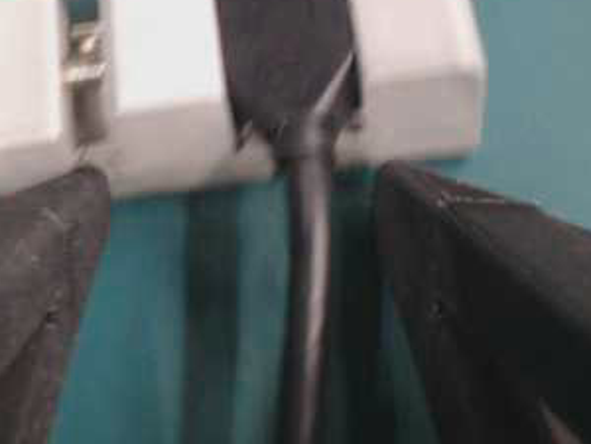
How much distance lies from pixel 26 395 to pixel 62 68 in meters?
0.049

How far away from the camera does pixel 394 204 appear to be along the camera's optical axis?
5.77 inches

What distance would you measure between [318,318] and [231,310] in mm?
11

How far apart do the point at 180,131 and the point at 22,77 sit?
0.069 feet

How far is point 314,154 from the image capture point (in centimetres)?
15.0

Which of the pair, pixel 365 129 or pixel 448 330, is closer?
pixel 448 330

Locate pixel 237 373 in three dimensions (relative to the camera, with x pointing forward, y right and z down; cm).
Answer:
(14.7, -0.7, 1.8)

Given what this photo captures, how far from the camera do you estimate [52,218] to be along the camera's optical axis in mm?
122

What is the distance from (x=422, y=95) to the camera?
153 mm

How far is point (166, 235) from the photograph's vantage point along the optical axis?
0.153 meters

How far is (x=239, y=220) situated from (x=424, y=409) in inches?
1.23

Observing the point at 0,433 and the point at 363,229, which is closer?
the point at 0,433

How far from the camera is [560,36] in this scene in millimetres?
161

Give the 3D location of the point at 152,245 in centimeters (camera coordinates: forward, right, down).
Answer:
(15.3, -1.7, 0.3)

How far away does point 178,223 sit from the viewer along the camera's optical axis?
0.154 metres

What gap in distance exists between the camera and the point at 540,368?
0.325 ft

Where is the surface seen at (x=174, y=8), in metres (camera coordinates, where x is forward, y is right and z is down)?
(0.154, -0.015, -0.026)

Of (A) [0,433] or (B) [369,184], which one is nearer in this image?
(A) [0,433]

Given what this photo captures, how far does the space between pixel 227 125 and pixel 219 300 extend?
0.84 inches

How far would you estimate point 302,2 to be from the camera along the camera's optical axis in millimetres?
154
